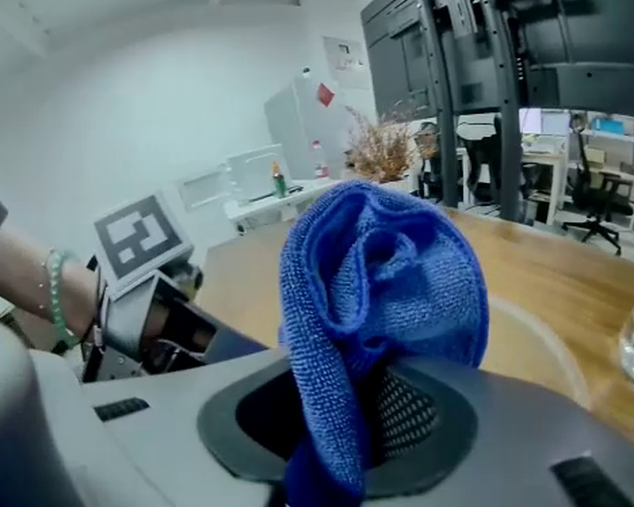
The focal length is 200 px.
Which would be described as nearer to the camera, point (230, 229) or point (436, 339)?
point (436, 339)

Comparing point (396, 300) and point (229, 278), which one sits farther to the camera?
point (229, 278)

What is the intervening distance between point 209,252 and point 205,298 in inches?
10.19

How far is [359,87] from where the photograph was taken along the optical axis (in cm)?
177.4

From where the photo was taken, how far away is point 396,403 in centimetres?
7.0

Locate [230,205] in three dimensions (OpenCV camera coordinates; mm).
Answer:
(-510, -278, 1167)

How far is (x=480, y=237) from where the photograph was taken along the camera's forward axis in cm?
29.9

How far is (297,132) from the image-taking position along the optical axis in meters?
1.424

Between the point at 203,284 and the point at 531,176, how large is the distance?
2.331m

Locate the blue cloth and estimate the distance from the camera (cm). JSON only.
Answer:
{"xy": [375, 293], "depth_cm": 8.4}

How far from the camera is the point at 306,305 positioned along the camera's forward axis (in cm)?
7.5

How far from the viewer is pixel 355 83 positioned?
1.748m

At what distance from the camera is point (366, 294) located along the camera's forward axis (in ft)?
0.260

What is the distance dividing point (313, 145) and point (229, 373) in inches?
42.80

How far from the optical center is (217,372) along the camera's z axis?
71 mm

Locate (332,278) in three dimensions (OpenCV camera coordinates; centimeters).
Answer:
(0.6, 1.1, 8.6)

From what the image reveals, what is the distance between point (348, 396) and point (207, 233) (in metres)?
2.134

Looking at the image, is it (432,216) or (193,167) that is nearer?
(432,216)
